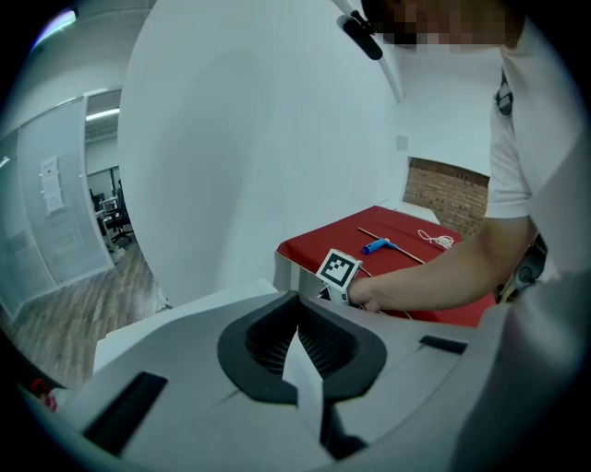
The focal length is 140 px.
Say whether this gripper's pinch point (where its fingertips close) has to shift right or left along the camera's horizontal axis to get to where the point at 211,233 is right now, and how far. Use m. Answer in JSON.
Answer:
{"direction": "left", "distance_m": 0.222}

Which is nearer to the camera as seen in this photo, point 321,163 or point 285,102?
point 285,102

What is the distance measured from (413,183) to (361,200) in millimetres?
1405

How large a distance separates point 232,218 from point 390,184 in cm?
176.2

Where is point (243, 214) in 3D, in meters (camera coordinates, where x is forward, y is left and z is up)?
(0.371, 0.146, 0.048)

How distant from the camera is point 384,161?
3.607ft

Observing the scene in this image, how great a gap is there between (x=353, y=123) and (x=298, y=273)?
31.38 inches

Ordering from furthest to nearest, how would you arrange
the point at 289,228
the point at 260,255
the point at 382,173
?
the point at 382,173 > the point at 289,228 > the point at 260,255

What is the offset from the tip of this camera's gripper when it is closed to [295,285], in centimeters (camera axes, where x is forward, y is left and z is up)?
(47.5, 1.3, -18.2)

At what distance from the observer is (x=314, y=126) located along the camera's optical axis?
43.6 centimetres

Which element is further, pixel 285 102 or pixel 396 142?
pixel 396 142

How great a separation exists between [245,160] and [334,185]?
0.450 metres

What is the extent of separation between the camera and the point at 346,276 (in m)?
0.244

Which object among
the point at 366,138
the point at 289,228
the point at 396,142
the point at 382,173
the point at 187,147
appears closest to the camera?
the point at 187,147

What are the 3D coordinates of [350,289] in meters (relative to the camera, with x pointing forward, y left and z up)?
(0.245, -0.103, -0.112)

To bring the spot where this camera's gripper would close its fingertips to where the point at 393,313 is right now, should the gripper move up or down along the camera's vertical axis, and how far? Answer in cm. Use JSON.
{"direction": "down", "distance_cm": 15.0}

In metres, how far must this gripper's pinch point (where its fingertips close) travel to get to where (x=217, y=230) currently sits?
0.311

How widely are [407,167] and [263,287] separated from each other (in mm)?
2274

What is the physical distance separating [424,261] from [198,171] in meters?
0.775

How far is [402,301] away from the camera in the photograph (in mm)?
200

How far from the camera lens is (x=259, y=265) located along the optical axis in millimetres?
471

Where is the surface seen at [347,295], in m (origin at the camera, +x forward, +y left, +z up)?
(0.243, -0.098, -0.122)

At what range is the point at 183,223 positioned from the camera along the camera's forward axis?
0.871 ft

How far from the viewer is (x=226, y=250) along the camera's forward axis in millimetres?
366

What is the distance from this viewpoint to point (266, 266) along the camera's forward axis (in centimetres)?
49.8

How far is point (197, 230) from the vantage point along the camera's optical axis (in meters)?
0.294
